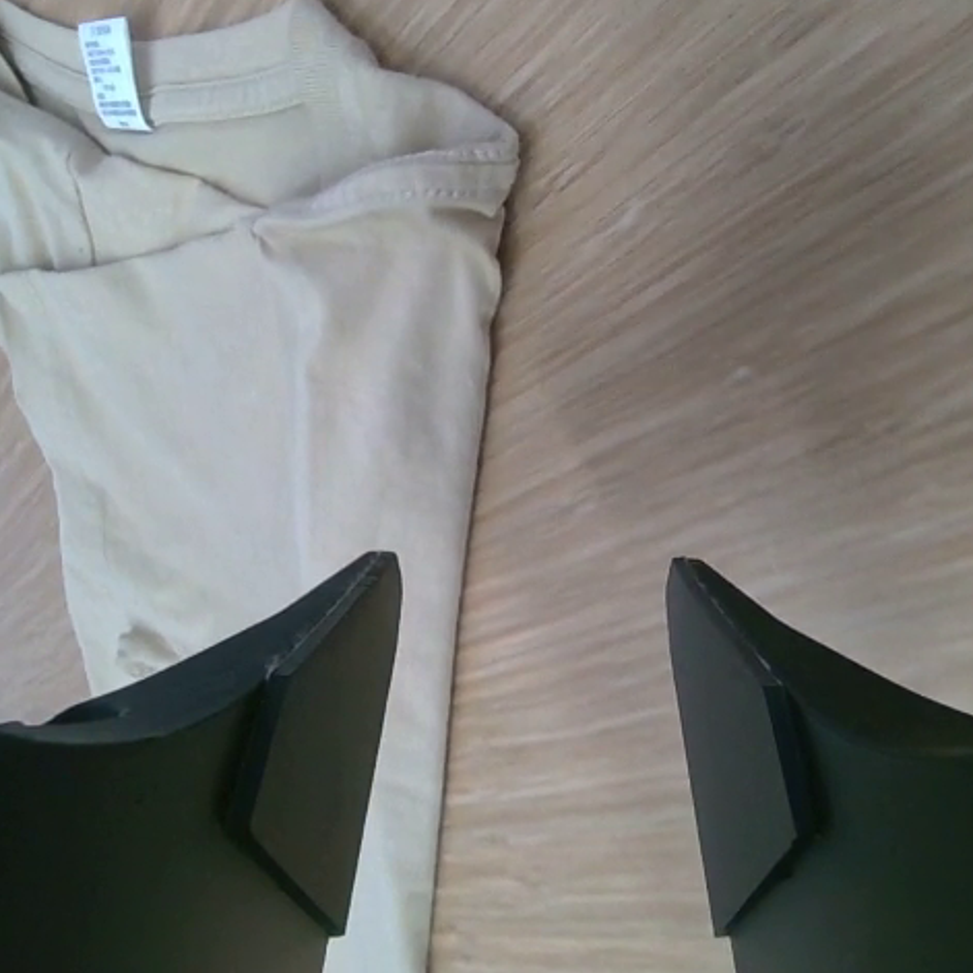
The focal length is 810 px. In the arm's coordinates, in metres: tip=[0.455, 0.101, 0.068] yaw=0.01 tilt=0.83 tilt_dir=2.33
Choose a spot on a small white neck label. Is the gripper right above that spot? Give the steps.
Small white neck label: pixel (108, 48)
Spot straight below the gripper: (665, 503)
Gap right in the picture ~ -0.189 m
Gap up in the picture ~ 0.114 m
Picture right, in the arm's axes = (cos(yaw), sin(yaw)) = (cos(0.01), sin(0.01)) = (1.000, 0.010)
Picture up, in the arm's axes = (-sin(yaw), cos(yaw)) = (-0.010, 1.000)
Move = gap right * picture right + gap up * picture up = -0.189 * (1.000, 0.010) + 0.114 * (-0.010, 1.000) = (-0.190, 0.112) m
Target = tip + move = (0.455, 0.101) + (-0.190, 0.112) = (0.265, 0.213) m
Distance to move = sqrt((-0.190)**2 + 0.112**2) = 0.221 m
Lined up (within 0.02 m)? 0.221 >= 0.02, so no
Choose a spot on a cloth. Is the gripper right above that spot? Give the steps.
Cloth: pixel (240, 296)
Spot straight below the gripper: (665, 503)
Gap right in the picture ~ -0.149 m
Gap up in the picture ~ 0.040 m
Picture right, in the arm's axes = (cos(yaw), sin(yaw)) = (cos(0.01), sin(0.01)) = (1.000, 0.010)
Picture up, in the arm's axes = (-sin(yaw), cos(yaw)) = (-0.010, 1.000)
Move = gap right * picture right + gap up * picture up = -0.149 * (1.000, 0.010) + 0.040 * (-0.010, 1.000) = (-0.149, 0.039) m
Target = tip + move = (0.455, 0.101) + (-0.149, 0.039) = (0.306, 0.140) m
Distance to move = sqrt((-0.149)**2 + 0.039**2) = 0.154 m
Lined up (within 0.02 m)? 0.154 >= 0.02, so no
